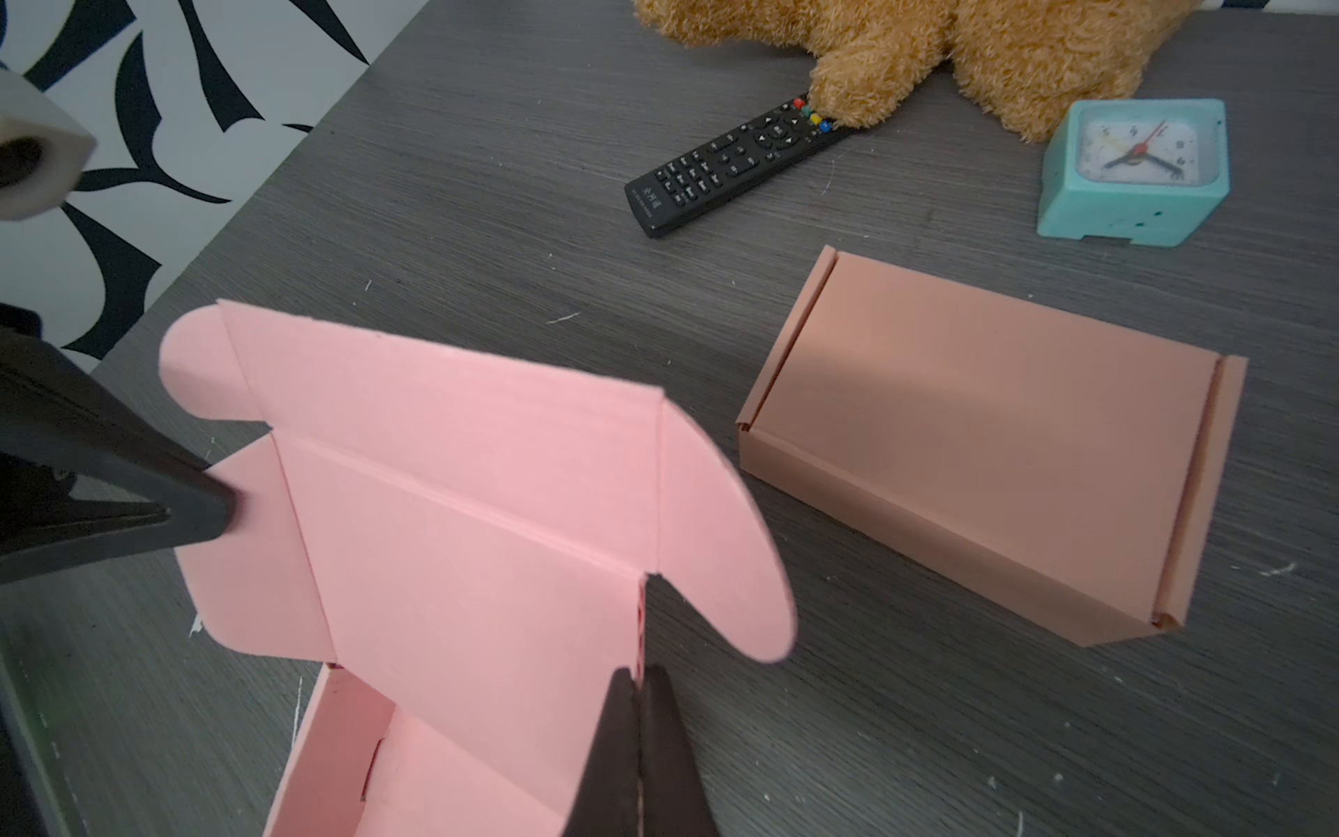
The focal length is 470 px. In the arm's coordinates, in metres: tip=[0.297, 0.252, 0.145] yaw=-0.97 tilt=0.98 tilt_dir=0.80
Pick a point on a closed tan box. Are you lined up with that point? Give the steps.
Closed tan box: pixel (992, 448)
Spot straight below the gripper: (721, 688)
Error right in the picture ≈ 0.115 m
Error up in the picture ≈ 0.074 m
Picture right, in the arm's axes = (cos(yaw), sin(yaw)) = (cos(-0.97), sin(-0.97)) = (0.565, -0.825)
Picture up, in the arm's axes = (-sin(yaw), cos(yaw)) = (0.825, 0.565)
Move = error right × picture right + error up × picture up = 0.115 × (0.565, -0.825) + 0.074 × (0.825, 0.565) = (0.126, -0.053) m
New position = tip + move = (0.297, 0.252) + (0.126, -0.053) = (0.423, 0.199) m
Length of the move = √(0.126² + (-0.053)²) = 0.137 m
Lined up (within 0.02 m)? 0.137 ≥ 0.02, so no
